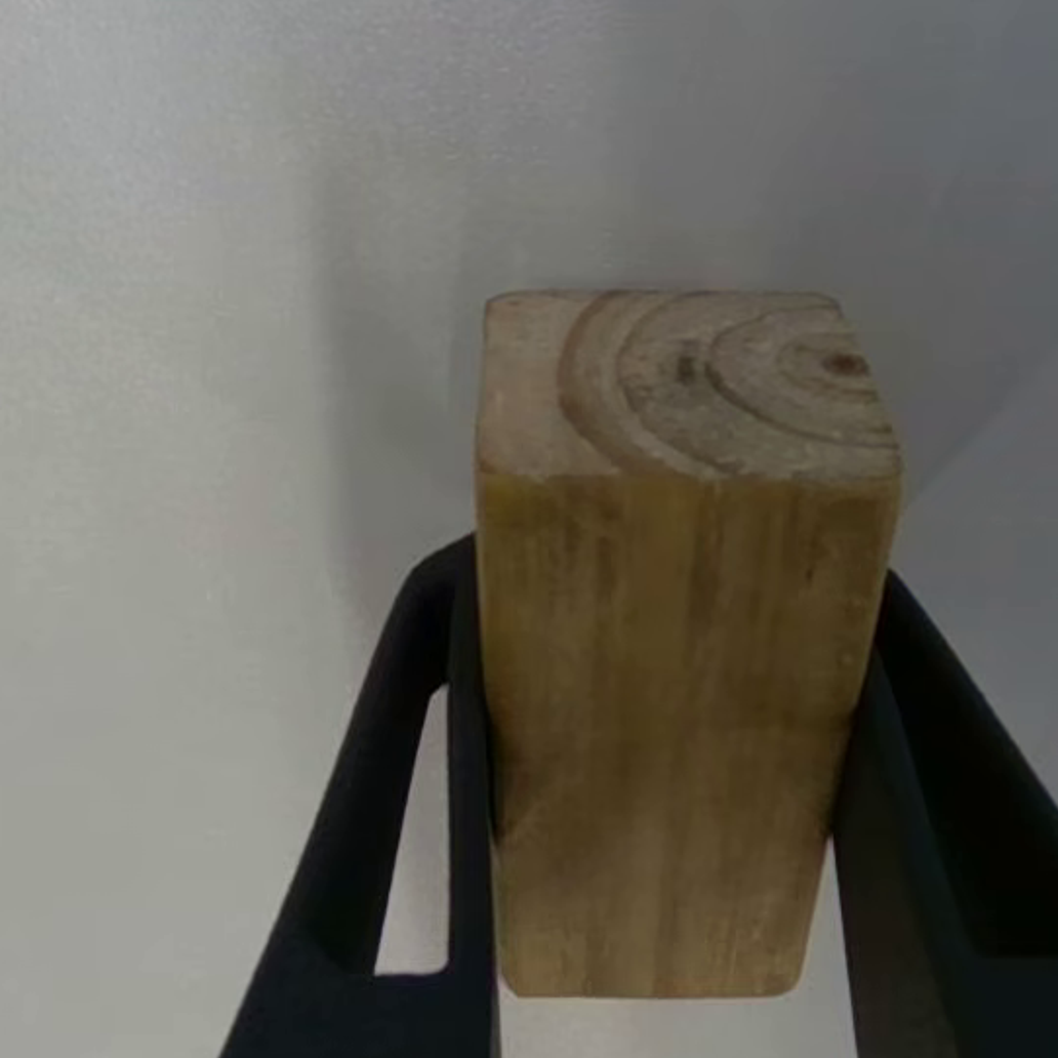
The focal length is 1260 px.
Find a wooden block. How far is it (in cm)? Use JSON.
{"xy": [684, 635], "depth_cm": 9.3}
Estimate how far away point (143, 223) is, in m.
0.116
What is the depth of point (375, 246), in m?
0.115
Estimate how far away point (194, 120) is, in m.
0.110
